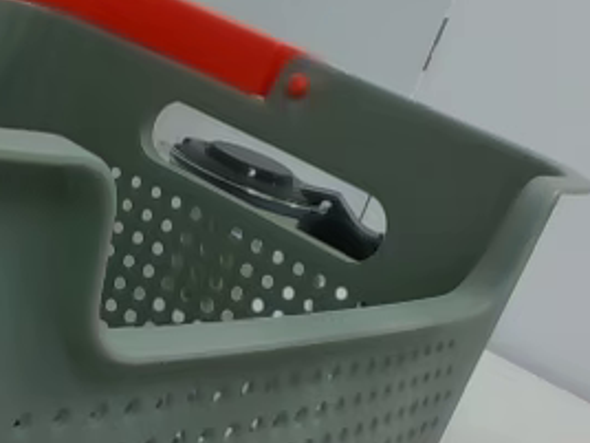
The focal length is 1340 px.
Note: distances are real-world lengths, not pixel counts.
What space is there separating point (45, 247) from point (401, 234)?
28.4 cm

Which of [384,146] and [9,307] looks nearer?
[9,307]

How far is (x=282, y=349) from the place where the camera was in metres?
0.28

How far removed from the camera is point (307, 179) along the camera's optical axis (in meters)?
0.70

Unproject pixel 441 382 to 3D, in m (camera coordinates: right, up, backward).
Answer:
(0.042, -0.047, -0.404)

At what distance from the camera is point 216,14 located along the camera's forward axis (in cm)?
52.5

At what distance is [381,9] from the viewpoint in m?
0.91

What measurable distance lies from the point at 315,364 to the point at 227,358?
0.159ft

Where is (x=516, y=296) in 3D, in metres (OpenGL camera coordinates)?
(0.159, -0.055, -1.010)

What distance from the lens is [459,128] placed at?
18.50 inches

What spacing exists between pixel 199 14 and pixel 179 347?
0.30 m

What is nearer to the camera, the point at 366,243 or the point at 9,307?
the point at 9,307

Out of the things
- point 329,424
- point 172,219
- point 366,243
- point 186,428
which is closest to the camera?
point 186,428

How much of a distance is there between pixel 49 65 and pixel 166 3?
0.06 meters

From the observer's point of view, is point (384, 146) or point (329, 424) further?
point (384, 146)

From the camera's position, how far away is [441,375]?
0.40 metres

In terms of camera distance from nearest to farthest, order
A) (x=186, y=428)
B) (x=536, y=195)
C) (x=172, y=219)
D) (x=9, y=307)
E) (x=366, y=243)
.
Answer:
(x=9, y=307)
(x=186, y=428)
(x=536, y=195)
(x=172, y=219)
(x=366, y=243)

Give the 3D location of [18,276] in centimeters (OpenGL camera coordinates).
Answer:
(-4.3, -0.9, -20.7)

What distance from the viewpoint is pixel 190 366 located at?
259 millimetres

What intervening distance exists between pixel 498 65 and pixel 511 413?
271 mm

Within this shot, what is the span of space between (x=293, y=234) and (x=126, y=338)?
10.74 inches

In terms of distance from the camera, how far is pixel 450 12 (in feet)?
3.33

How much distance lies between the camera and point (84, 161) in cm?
19.9
